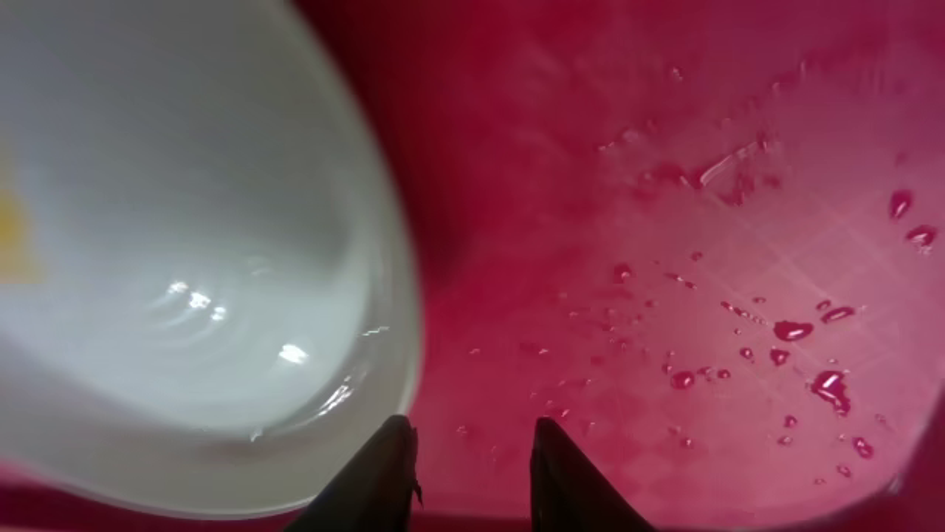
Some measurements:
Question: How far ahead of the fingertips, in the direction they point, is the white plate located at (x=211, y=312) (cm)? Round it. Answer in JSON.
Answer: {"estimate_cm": 4}

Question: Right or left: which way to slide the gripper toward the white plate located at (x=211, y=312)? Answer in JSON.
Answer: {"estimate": "left"}

